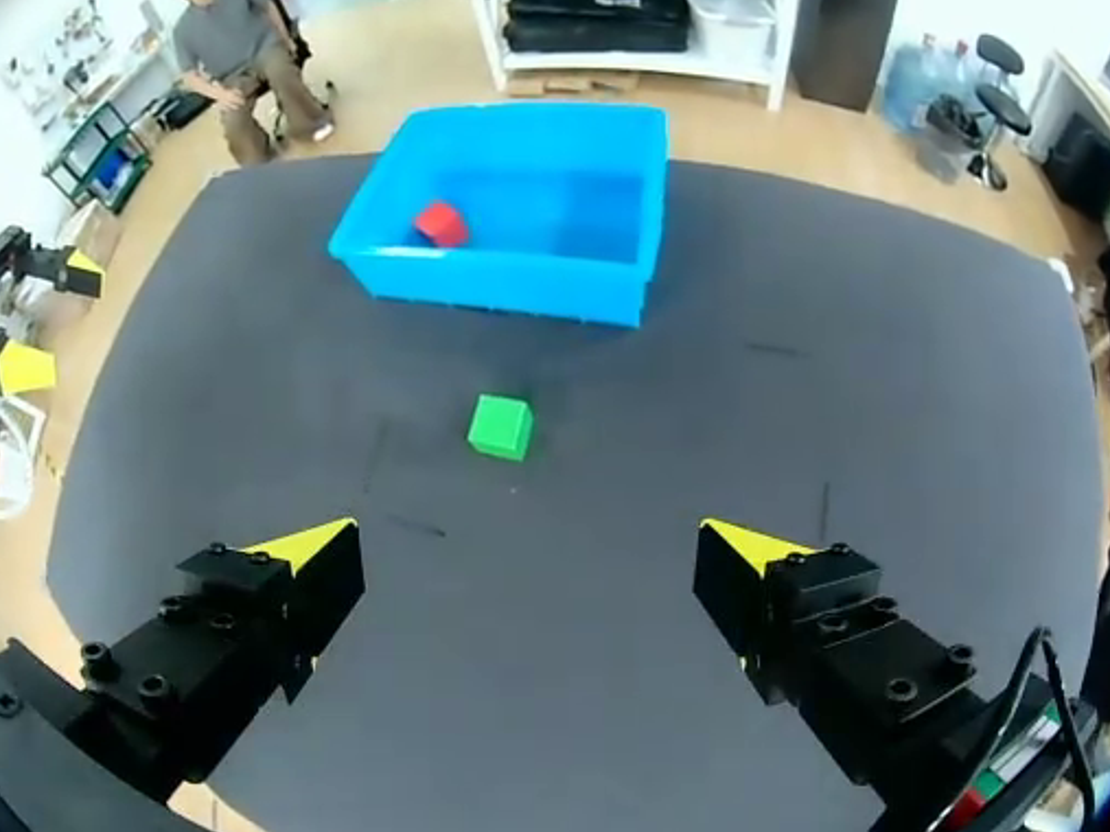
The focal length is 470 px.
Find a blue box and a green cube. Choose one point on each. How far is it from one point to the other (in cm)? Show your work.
Blue box: pixel (557, 185), depth: about 38.3 cm
Green cube: pixel (504, 421), depth: about 27.3 cm
Gap in the image plane: about 19.4 cm
Depth gap = 38.3 - 27.3 = 11.0 cm
Total distance = sqrt(gap in the image plane^2 + depth gap^2) = sqrt(19.4^2 + 11.0^2) = 22.3 cm
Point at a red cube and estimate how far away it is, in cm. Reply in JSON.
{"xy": [441, 220], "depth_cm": 34.7}
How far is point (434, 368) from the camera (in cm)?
33.0
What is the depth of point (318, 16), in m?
2.709
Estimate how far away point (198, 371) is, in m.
0.369
